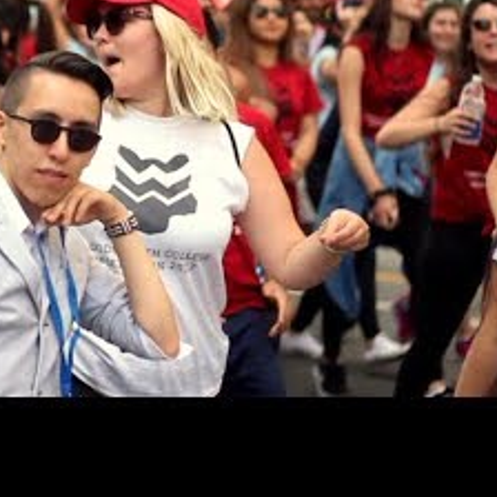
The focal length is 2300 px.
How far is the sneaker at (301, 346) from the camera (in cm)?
1087.5
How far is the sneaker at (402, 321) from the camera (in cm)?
1078.9
